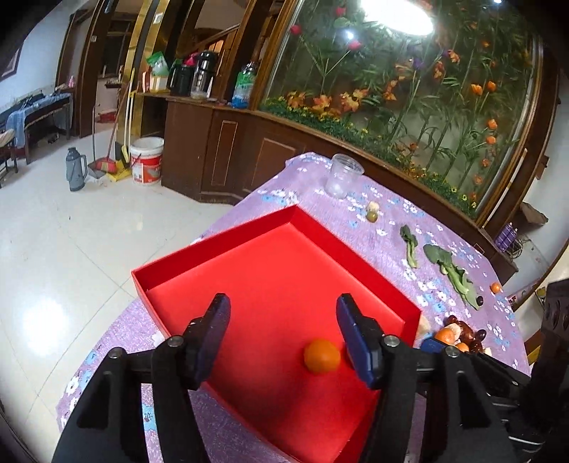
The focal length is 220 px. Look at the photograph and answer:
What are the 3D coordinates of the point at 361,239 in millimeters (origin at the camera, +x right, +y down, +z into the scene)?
(140, 0, 380)

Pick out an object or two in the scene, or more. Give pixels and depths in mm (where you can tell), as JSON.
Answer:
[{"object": "clear jar", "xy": [343, 176]}, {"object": "red open box", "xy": [249, 249], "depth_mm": 257}]

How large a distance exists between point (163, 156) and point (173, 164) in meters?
0.121

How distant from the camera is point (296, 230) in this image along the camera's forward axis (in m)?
0.317

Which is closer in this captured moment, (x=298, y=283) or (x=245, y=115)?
(x=298, y=283)

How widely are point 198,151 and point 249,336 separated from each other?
4.689ft

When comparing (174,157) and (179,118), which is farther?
(174,157)

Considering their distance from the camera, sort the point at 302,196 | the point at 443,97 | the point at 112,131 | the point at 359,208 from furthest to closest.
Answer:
the point at 112,131, the point at 443,97, the point at 359,208, the point at 302,196

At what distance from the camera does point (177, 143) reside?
1.313m

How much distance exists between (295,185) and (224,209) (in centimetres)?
122.8

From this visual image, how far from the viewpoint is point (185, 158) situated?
1366 mm

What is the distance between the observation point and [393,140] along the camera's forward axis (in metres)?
1.152

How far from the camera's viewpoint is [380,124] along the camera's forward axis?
111.9 centimetres

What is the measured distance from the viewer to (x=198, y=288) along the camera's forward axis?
195mm

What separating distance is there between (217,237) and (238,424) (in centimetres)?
17.4

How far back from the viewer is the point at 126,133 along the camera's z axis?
1357mm

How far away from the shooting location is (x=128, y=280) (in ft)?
2.980

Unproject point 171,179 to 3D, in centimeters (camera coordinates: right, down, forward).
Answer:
(-87.5, -47.3, 150.0)
